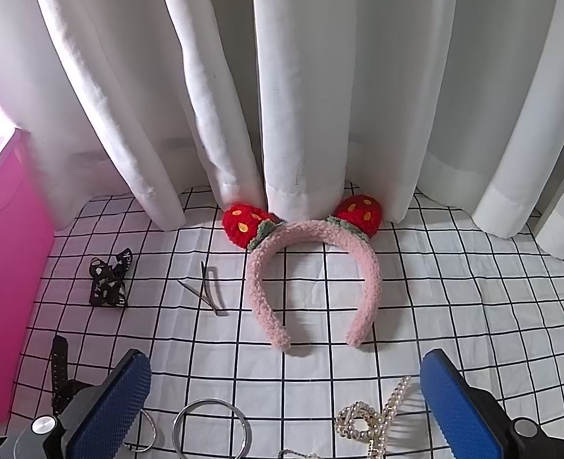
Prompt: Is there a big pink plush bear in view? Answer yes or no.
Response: No.

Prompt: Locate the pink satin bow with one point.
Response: I don't see the pink satin bow anywhere in the frame.

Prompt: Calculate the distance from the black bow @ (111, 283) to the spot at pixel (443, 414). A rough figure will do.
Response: 369 mm.

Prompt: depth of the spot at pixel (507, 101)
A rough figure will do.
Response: 306 mm.

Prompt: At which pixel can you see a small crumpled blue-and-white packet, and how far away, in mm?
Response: I can't find the small crumpled blue-and-white packet in this picture.

